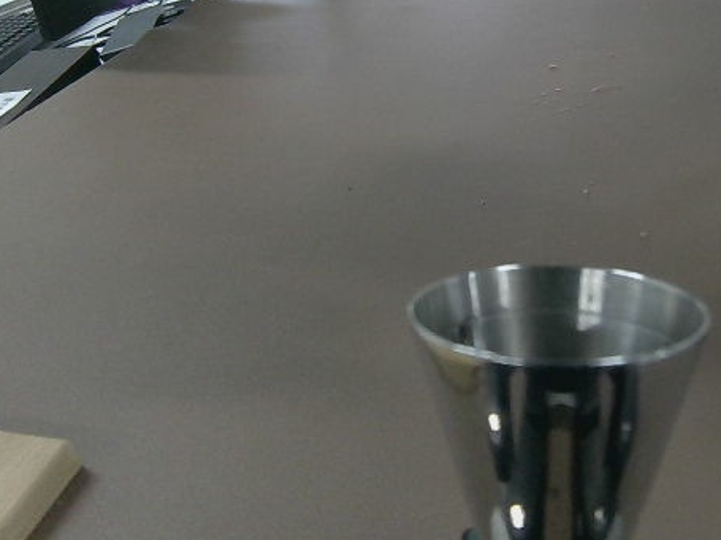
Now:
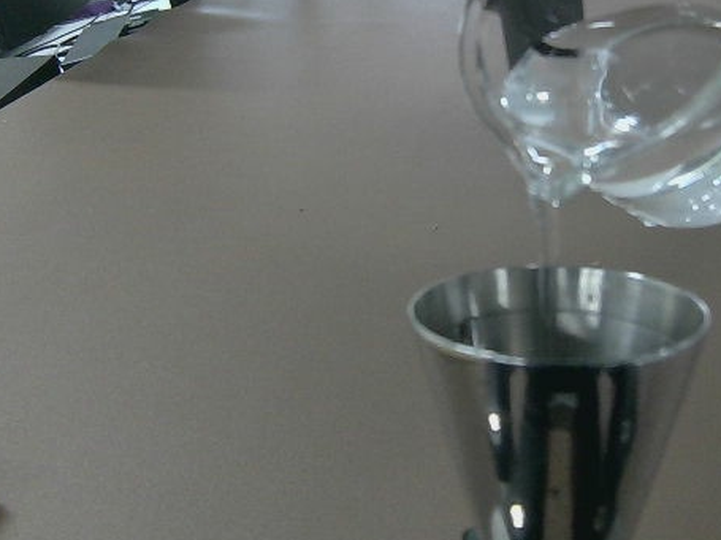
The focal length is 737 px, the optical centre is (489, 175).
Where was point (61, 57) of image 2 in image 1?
[99, 48]
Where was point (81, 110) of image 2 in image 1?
[125, 97]
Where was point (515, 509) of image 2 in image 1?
moved
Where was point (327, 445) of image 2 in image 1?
[387, 411]
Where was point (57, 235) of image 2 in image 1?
[113, 217]
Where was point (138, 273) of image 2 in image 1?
[193, 251]
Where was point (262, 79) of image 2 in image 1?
[299, 64]
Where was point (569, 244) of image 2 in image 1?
[611, 218]
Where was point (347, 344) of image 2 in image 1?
[400, 316]
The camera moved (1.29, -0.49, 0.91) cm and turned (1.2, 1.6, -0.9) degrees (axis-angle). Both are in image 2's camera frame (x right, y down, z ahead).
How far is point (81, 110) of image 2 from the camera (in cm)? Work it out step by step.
In image 1: (125, 97)
Lens distortion: small
With the camera's turn undone = (125, 97) rotated by (-1.2, -1.6, 0.9) degrees = (101, 106)
Parallax in x = 101 - 81 = 20 px
Pixels from centre = 101 - 489 = -388 px
Depth = (focal length * move right - pixels from centre * move ahead) / parallax = (737 * 1.29 - (-388) * 0.91) / 20 = (950.73 - (-353.08)) / 20 = 1303.81 / 20 = 65.2 cm
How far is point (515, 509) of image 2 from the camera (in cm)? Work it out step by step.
In image 1: it moved, so can't triangulate
Estimated depth ~ 14.3 cm
